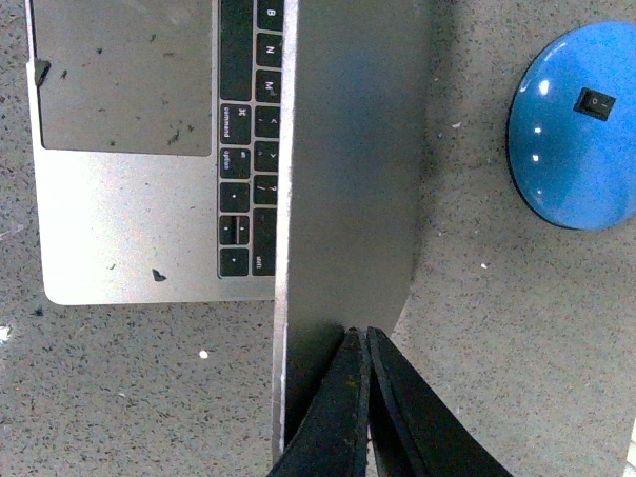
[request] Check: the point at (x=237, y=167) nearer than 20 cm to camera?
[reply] no
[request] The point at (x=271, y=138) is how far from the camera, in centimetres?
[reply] 24
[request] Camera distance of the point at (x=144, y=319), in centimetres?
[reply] 25
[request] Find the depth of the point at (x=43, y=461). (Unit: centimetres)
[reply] 25
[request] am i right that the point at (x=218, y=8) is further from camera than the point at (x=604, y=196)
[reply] no
